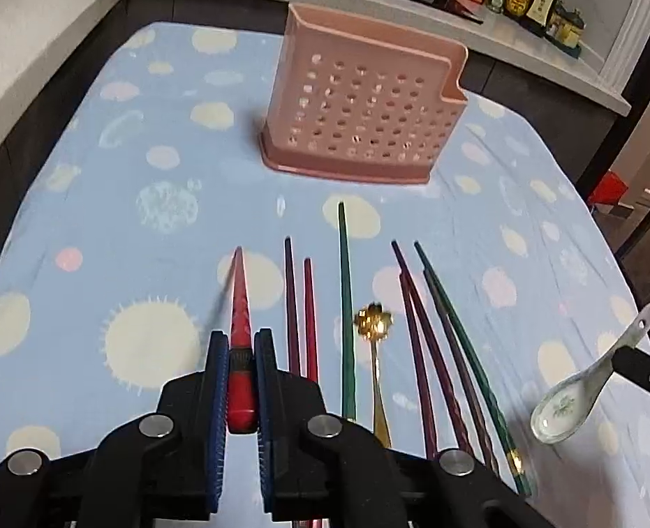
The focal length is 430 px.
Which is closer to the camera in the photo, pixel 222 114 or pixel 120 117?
pixel 120 117

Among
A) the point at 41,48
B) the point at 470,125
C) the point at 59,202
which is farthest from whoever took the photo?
the point at 470,125

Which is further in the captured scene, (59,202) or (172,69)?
(172,69)

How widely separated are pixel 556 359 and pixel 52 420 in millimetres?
396

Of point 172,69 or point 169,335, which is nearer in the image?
point 169,335

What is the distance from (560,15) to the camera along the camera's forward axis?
1042 mm

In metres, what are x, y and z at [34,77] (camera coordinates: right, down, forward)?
(-0.281, -0.185, 0.323)

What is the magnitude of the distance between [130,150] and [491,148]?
1.539 feet

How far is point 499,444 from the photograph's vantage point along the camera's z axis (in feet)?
0.92

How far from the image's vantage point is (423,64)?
0.33 m

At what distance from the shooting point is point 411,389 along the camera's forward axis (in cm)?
29.0

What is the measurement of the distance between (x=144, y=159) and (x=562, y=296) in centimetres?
43.6

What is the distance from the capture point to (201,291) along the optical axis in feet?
0.94

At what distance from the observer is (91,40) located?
46.7cm

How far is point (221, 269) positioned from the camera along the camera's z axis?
11.89 inches

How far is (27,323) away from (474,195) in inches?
17.64

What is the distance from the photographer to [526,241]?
0.45 metres

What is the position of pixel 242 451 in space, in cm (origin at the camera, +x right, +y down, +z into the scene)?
(-4.3, 10.9, 22.9)

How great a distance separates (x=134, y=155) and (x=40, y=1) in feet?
1.14

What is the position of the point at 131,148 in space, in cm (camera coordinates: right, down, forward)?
(-17.2, -10.4, 34.8)

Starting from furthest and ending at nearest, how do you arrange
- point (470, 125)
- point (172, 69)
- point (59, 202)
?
point (470, 125)
point (172, 69)
point (59, 202)

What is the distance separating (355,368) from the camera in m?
0.29

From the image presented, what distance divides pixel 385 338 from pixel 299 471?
0.24 metres
